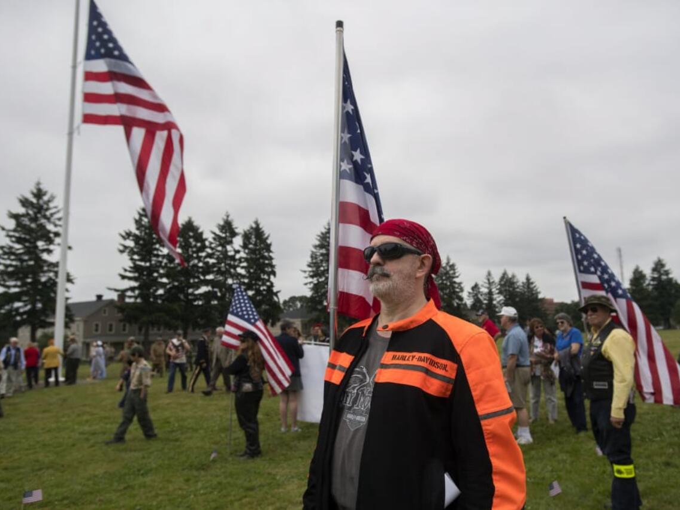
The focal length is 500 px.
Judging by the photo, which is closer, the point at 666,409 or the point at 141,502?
the point at 141,502

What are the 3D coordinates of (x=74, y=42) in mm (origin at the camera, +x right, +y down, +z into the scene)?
(-7380, -5911, 13870)

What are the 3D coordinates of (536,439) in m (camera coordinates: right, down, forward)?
(3.60, 3.39, 9.18)

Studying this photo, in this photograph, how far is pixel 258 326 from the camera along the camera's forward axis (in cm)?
936

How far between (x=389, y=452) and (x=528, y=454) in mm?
7033

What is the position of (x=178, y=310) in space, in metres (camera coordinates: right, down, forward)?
(-17.22, 5.91, 53.33)

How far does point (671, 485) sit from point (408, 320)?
19.6 feet

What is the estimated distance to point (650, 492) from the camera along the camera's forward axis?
20.0ft

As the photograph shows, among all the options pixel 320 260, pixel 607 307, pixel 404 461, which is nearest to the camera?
pixel 404 461

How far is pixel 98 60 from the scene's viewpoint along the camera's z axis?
9.31 metres

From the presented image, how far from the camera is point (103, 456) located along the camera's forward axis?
9441 millimetres

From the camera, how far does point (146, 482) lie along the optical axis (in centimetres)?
772

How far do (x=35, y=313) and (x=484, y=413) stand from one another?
193 ft

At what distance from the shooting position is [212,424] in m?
11.9

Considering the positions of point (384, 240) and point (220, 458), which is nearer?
point (384, 240)

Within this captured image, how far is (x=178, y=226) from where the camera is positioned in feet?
25.3

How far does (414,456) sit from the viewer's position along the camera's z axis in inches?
84.7

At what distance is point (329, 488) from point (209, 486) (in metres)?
5.73

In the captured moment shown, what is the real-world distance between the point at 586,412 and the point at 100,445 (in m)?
10.9

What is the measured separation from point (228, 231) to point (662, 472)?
60036 mm

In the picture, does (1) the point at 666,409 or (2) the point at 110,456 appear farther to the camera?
(1) the point at 666,409

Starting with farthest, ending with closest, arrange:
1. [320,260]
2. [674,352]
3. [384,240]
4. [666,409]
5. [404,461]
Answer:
[320,260], [674,352], [666,409], [384,240], [404,461]

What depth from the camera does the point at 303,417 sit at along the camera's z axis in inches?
425
